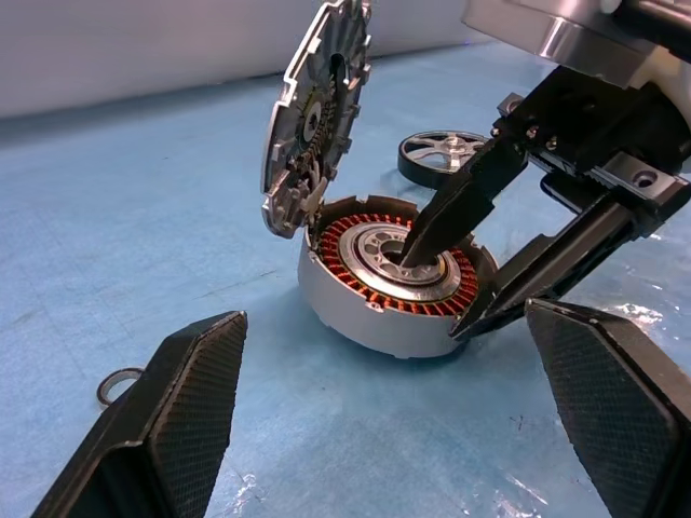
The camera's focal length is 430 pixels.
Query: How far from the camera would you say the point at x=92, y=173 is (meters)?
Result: 0.319 m
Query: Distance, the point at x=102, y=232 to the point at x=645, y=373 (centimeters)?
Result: 27.8 cm
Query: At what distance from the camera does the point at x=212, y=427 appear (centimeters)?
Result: 8.2 cm
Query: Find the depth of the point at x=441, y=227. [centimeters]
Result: 19.2 cm
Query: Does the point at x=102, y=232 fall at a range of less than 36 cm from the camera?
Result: yes
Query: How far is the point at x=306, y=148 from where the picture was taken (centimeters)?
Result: 15.4 cm
